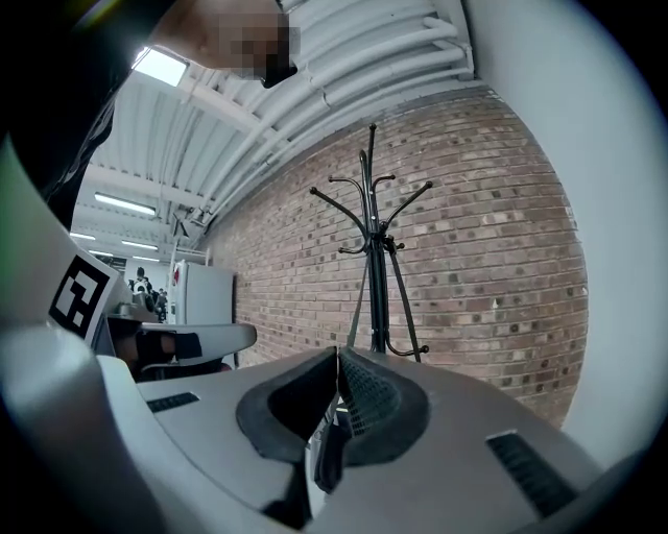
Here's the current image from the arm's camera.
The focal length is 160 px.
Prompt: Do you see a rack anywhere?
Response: yes

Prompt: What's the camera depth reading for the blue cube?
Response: not in the image

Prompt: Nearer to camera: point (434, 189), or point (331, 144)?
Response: point (434, 189)

